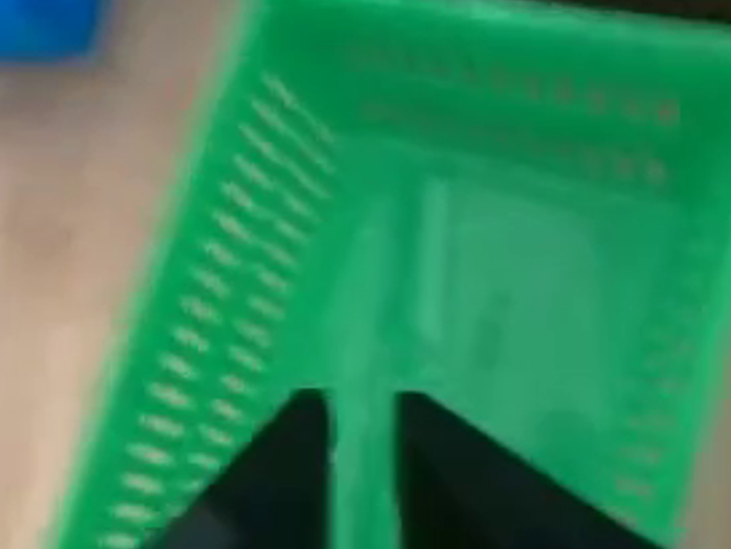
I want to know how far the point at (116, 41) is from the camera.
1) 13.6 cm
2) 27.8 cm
2
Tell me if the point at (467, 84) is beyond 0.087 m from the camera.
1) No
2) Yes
2
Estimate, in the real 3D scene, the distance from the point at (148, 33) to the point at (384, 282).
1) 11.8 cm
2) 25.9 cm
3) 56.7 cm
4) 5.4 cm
1
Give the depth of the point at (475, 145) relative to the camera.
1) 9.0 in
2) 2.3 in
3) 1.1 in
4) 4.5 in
1
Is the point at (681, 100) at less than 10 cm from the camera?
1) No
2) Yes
1
